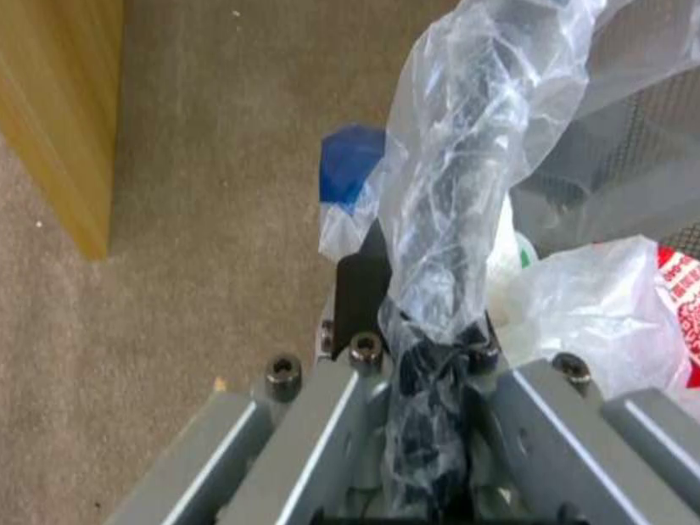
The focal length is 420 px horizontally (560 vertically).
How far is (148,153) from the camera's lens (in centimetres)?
59.6

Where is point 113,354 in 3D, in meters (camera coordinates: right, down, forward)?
(-0.275, 0.081, 0.494)

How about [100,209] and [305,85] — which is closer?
[100,209]

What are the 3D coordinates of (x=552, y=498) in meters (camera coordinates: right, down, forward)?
(0.039, 0.034, 0.079)

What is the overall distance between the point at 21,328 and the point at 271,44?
47.1 centimetres

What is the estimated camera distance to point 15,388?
46.6cm

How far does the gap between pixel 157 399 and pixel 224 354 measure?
0.082m

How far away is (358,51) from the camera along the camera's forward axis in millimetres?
734

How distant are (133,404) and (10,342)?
0.151 meters

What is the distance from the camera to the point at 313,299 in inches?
21.93

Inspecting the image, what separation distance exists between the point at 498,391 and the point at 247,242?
510 millimetres

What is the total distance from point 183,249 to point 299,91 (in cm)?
27.3

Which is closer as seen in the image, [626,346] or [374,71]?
[626,346]

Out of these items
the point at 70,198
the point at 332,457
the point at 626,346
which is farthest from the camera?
the point at 70,198

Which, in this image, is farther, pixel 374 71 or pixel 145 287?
pixel 374 71

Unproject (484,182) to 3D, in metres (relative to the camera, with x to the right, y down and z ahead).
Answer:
(0.034, -0.015, 0.101)

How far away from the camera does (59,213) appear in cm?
45.2

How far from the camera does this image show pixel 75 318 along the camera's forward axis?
1.646 ft

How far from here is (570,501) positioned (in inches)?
2.91

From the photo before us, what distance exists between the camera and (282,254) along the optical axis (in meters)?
0.574

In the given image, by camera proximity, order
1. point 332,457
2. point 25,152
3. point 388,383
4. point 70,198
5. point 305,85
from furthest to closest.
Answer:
point 305,85 > point 70,198 > point 25,152 > point 388,383 > point 332,457

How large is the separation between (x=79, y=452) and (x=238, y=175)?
1.046 ft

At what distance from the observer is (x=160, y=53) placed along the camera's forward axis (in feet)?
2.177
